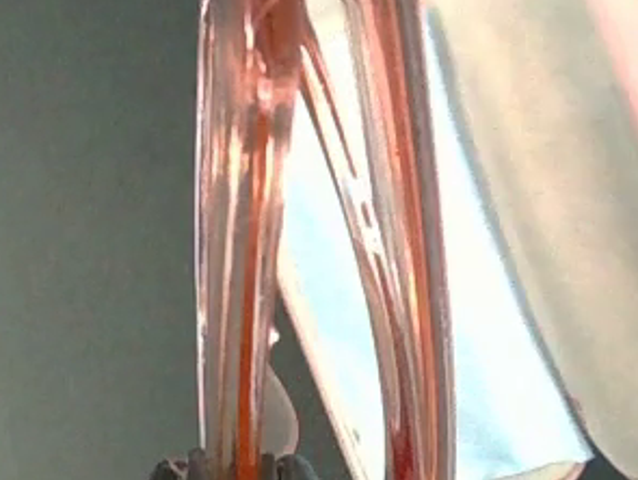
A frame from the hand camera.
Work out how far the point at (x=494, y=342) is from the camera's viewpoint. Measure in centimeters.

26 centimeters

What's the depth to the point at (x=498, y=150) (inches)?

10 inches

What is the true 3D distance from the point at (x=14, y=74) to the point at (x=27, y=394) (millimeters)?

95 millimeters

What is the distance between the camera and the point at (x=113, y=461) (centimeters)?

25 centimeters

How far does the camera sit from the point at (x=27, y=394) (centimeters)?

24 centimeters

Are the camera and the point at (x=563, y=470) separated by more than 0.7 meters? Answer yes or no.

no

